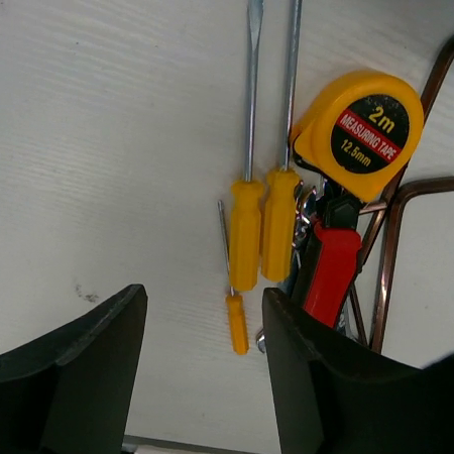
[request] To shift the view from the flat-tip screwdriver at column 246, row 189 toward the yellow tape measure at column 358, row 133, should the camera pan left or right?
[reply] right
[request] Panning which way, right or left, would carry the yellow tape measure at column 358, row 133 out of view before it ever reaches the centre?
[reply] left
